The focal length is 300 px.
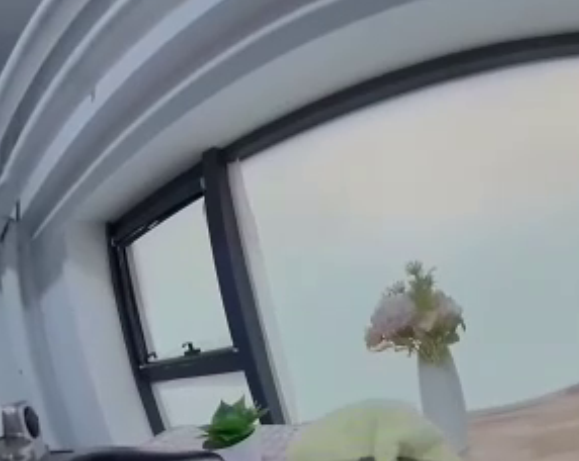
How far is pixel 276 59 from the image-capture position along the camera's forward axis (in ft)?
3.162

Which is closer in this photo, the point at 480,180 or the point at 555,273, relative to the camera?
the point at 555,273

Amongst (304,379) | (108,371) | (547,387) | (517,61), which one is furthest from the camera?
(108,371)

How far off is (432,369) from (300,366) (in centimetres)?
89.6

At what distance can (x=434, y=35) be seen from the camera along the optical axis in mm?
871

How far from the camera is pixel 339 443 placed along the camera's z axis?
0.102 metres

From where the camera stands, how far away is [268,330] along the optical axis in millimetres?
1290

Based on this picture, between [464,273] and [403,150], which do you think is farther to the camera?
[403,150]

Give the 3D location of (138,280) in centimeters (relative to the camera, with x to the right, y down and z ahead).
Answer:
(-89.1, 25.3, 181.0)

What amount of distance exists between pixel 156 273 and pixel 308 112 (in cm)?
114.5

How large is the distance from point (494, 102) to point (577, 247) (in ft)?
1.926

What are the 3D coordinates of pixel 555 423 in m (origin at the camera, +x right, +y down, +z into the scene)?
(0.436, 0.313, 0.310)

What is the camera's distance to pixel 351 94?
113.7cm

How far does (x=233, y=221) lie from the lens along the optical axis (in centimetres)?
138.3

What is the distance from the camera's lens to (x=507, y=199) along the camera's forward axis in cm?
85.1

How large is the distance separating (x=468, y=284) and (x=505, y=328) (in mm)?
199

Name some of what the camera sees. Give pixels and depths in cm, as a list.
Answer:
- cloth (373, 441): 9.2 cm

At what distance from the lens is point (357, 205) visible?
3.744 ft
